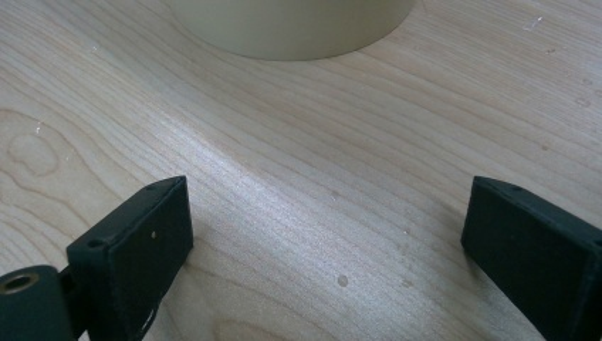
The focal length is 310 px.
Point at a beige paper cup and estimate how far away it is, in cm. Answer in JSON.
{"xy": [278, 30], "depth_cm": 12.3}
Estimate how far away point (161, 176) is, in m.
0.109
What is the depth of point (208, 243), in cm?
9.9
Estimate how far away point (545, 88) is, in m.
0.129
